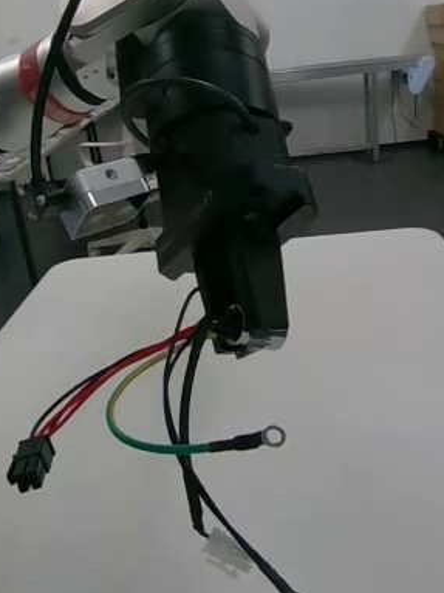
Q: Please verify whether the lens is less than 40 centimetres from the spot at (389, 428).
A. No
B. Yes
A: A
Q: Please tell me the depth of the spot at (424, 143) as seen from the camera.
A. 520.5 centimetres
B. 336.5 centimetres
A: A
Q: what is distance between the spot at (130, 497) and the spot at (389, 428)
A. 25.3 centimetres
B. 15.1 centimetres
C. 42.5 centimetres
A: A
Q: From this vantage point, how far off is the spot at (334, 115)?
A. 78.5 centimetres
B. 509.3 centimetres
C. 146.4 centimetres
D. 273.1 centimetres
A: B
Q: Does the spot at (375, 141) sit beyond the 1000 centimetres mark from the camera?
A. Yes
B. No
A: B
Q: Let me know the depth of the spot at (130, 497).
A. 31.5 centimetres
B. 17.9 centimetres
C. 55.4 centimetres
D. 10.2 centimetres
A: C
